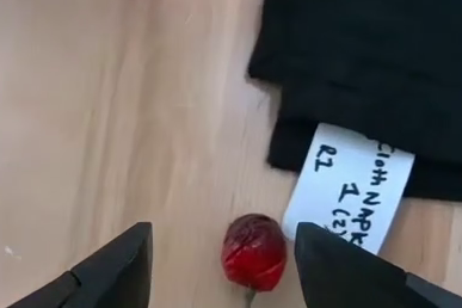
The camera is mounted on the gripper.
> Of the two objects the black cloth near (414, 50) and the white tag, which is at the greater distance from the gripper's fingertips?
the black cloth
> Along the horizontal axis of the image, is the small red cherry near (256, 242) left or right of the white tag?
left
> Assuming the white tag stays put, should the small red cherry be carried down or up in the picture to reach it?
up
